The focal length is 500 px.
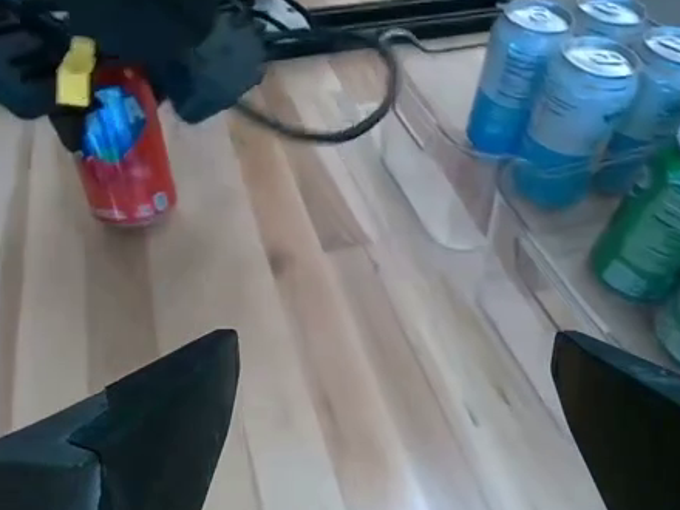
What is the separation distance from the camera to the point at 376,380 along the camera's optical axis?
327 mm

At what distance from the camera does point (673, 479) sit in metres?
0.07

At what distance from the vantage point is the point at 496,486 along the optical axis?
0.935ft

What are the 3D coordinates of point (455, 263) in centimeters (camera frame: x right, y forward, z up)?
(9.1, 39.3, -0.7)

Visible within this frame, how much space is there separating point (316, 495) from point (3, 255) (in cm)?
29.9

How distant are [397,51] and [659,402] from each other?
59.4 cm

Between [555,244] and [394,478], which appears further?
[555,244]

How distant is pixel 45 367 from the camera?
0.33 metres

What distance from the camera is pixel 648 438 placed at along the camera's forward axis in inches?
2.97

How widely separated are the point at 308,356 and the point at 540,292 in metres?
0.18

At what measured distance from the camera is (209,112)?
0.978 feet

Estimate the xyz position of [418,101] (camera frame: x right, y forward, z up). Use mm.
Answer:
(83, 534, 163)

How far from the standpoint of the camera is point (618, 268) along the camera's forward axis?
1.156 feet

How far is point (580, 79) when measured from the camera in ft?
1.14

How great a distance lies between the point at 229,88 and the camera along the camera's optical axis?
0.29 meters

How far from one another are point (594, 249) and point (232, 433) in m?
0.29

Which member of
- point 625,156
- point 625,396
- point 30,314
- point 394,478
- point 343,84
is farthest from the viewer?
point 343,84

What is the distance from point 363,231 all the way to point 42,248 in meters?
0.25

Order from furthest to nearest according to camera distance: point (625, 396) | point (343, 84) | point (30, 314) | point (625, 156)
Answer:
point (343, 84) > point (625, 156) > point (30, 314) > point (625, 396)

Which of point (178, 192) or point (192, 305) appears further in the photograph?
point (178, 192)

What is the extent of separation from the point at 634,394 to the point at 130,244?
0.39 m

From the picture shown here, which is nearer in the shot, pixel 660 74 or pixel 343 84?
pixel 660 74

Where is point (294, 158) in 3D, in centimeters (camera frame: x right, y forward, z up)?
(-4.2, 47.1, 9.0)
